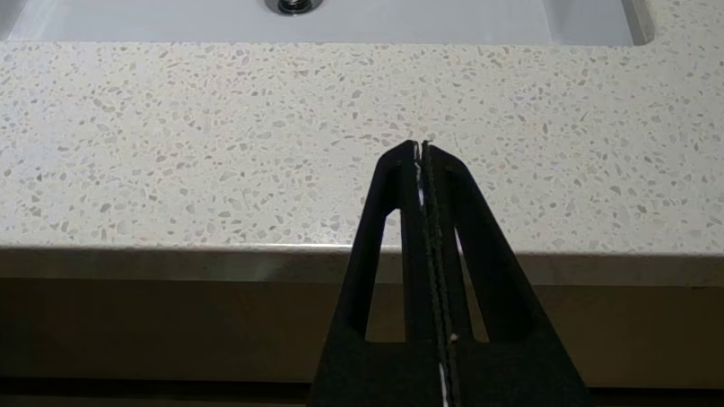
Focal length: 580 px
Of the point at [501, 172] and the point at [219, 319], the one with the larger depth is the point at [219, 319].
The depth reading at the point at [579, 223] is 22.4cm.
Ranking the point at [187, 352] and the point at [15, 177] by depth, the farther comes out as the point at [187, 352].
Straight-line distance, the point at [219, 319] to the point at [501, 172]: 16.3cm.
